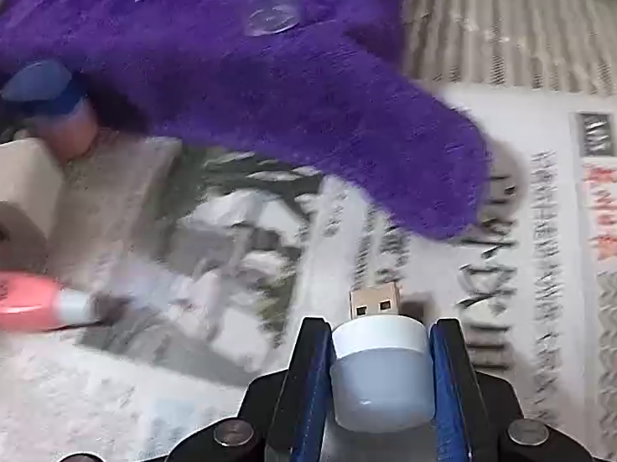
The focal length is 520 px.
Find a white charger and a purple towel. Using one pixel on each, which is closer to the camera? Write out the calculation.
White charger: pixel (381, 368), depth ≈ 10.6 cm
Purple towel: pixel (143, 6), depth ≈ 23.4 cm
Compare the depths: 10.6 < 23.4
Closer: white charger
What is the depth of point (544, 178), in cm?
15.8
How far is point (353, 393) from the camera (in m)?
0.105
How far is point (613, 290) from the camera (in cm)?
13.4
